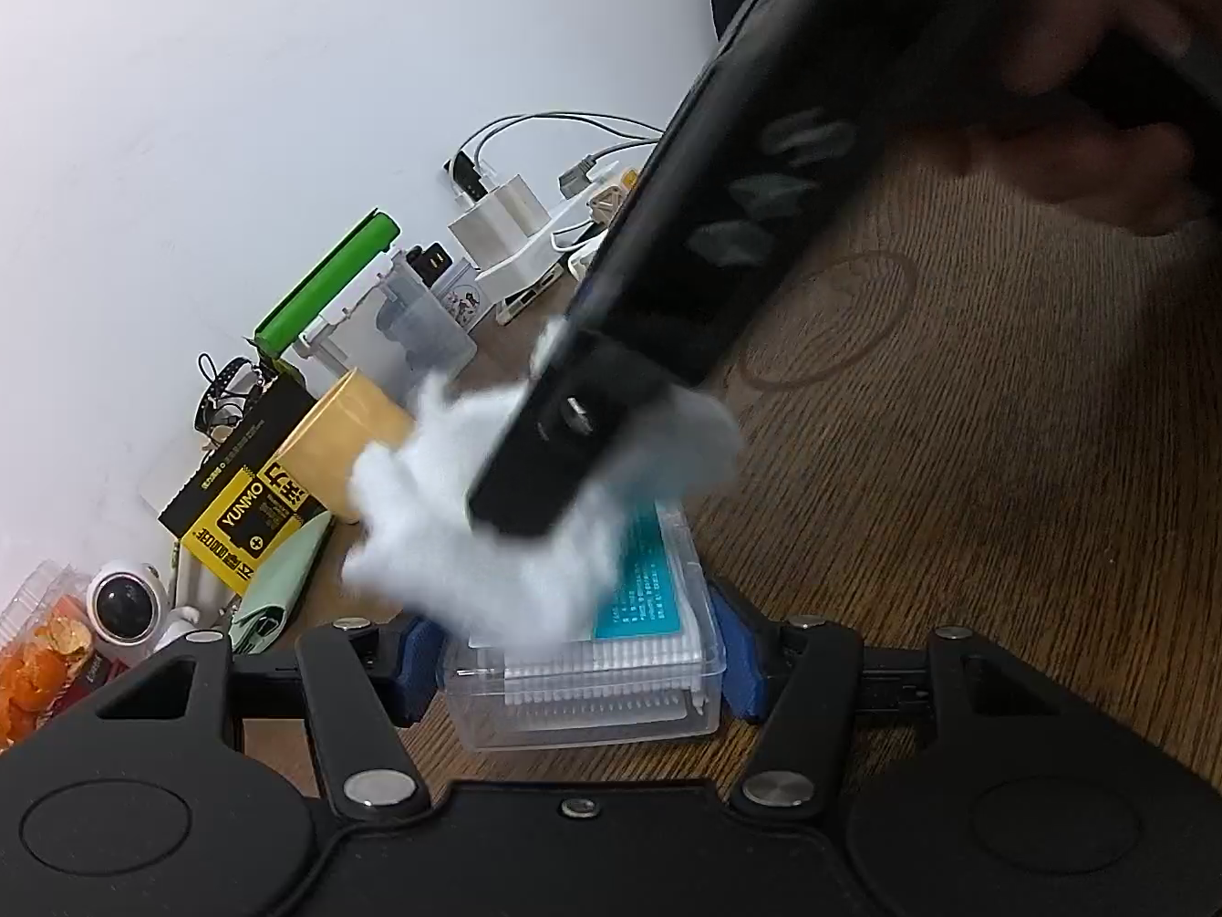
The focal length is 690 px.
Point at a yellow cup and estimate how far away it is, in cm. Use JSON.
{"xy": [353, 415], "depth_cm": 45.8}
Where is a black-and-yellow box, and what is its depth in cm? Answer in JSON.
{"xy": [242, 502], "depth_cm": 57.7}
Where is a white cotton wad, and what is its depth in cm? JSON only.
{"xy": [505, 592], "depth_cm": 13.2}
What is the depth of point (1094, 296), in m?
0.145
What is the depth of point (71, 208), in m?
0.555
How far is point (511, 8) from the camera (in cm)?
81.8
